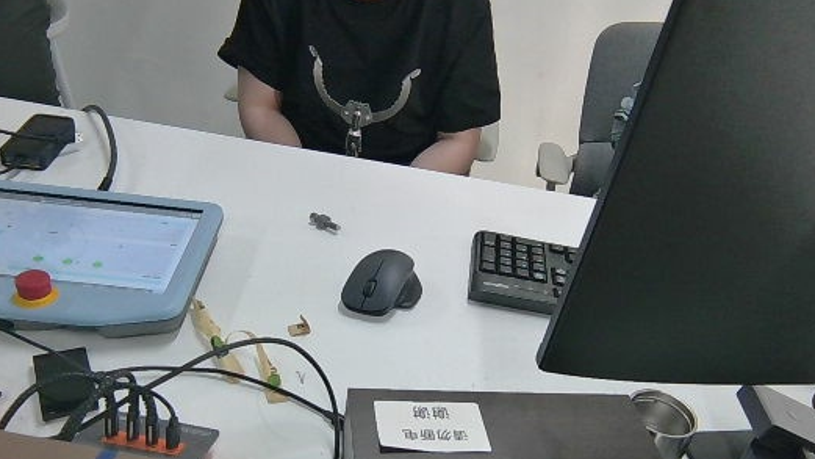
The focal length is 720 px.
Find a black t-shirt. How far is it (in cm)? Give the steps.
Location: (421, 39)
Edge pixels: (228, 39), (493, 55)
Apparent size = sqrt((493 - 228)^2 + (55 - 39)^2) = 265 px
True size ≈ 51.0 cm
Depth = focal length * true size / apparent size = 720 * 51.0 / 265 = 138.6 cm
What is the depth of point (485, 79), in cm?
137.9
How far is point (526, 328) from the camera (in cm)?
75.2
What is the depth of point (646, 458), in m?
0.524
